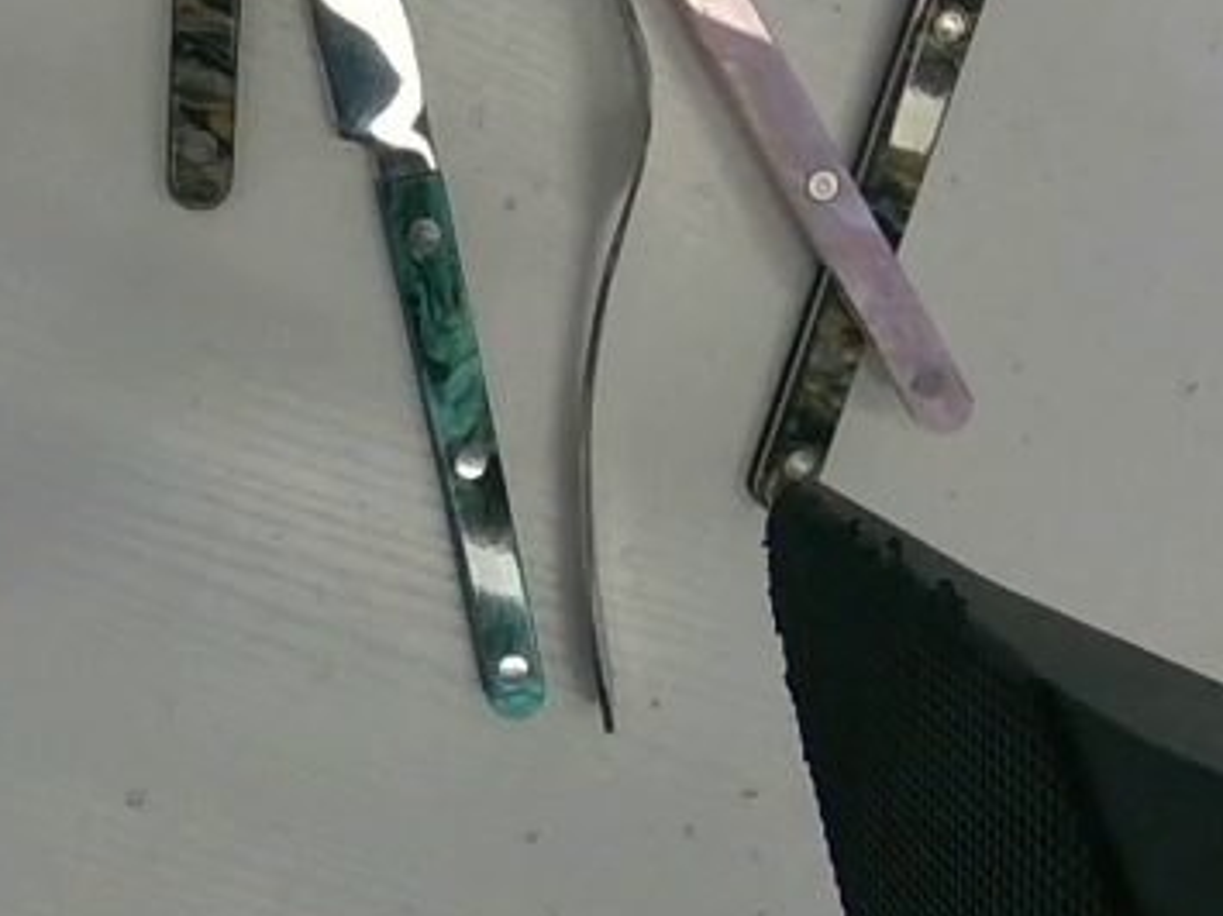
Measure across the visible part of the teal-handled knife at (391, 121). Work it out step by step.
Real size ≈ 1.6 cm
Opposite edges: (341, 132), (426, 114)
Size in pixels = √((426 - 341)² + (132 - 114)²) = 87 px
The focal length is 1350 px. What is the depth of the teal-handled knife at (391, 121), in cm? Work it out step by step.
Depth = focal length × real size / size in pixels = 1350 × 1.6 / 87 = 24.8 cm
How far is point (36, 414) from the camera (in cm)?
25.8
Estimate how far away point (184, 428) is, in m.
0.26
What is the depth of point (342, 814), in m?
0.29
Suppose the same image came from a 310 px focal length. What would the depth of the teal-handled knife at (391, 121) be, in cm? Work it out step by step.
Depth = focal length × real size / size in pixels = 310 × 1.6 / 87 = 5.7 cm
